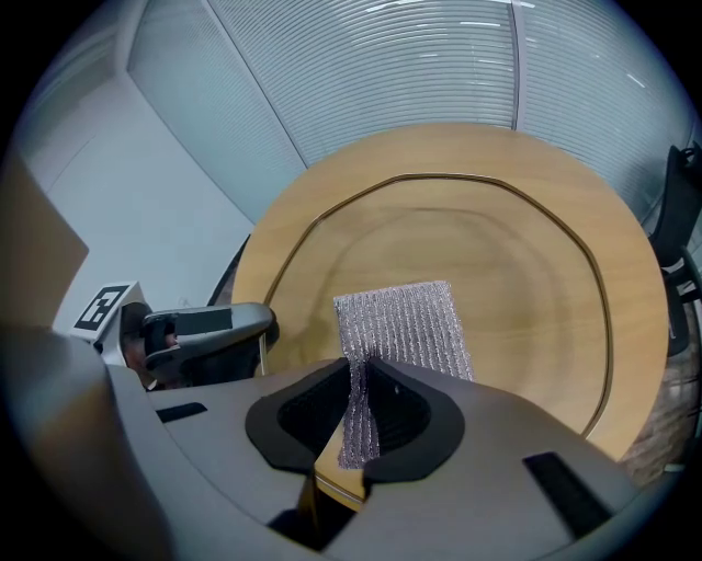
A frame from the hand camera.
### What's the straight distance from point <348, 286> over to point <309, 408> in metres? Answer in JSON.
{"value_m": 0.156}

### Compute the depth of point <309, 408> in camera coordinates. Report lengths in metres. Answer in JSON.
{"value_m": 0.065}

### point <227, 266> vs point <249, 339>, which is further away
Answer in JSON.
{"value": "point <227, 266>"}

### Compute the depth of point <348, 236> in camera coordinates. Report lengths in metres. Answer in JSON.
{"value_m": 0.261}

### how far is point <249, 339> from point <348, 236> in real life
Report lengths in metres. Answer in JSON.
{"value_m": 0.201}

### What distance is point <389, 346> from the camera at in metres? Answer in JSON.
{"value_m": 0.113}

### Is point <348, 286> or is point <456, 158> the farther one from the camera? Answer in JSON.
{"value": "point <456, 158>"}

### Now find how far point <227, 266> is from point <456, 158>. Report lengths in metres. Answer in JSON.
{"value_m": 2.162}

